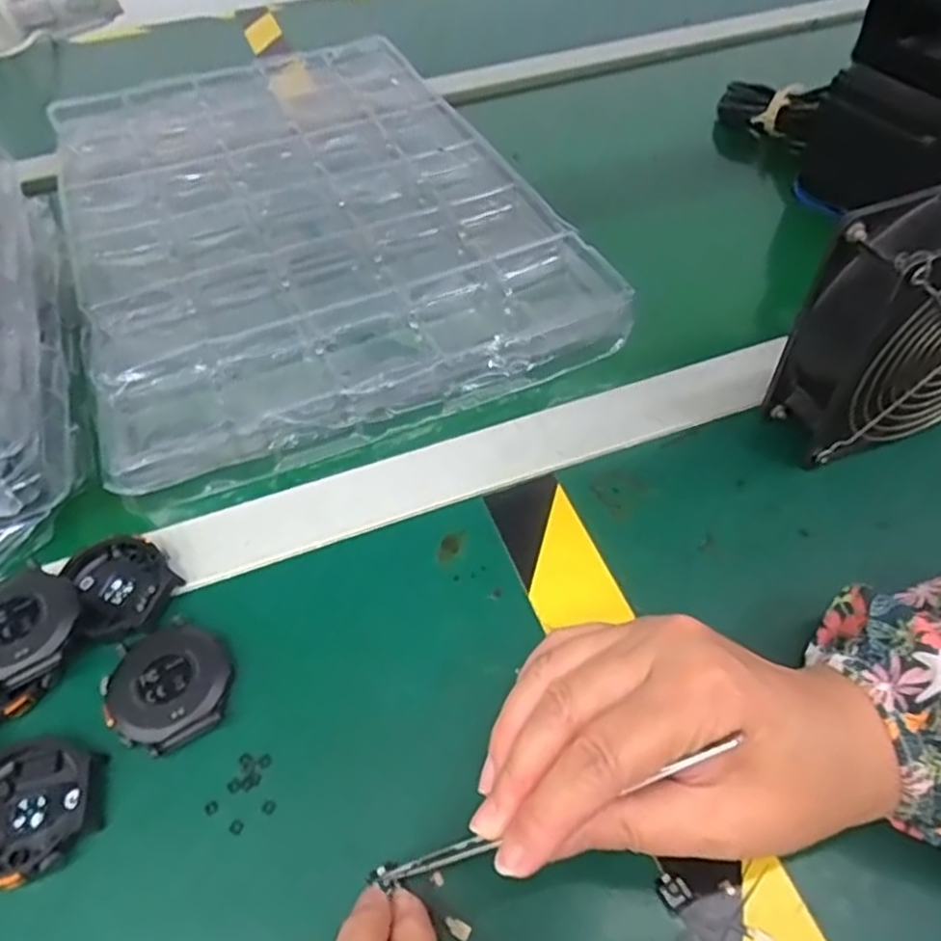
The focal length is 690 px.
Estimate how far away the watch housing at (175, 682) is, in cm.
28.8
